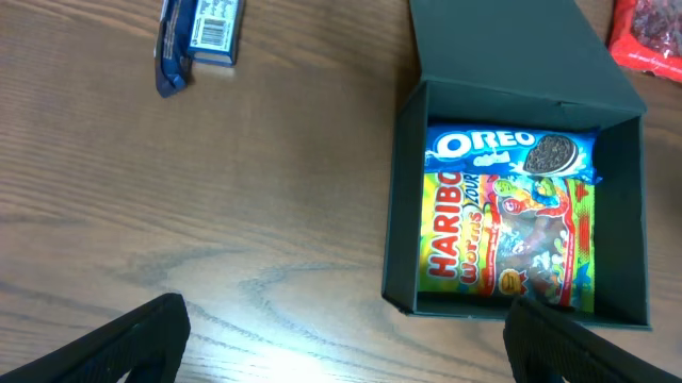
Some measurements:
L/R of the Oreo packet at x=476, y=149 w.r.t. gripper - Right.
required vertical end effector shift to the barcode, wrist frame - 7 cm up.
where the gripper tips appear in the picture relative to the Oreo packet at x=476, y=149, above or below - Below.
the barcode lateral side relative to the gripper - Left.
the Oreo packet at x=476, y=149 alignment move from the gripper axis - 12 cm right; 3 cm down.
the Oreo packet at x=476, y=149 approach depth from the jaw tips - 22 cm.
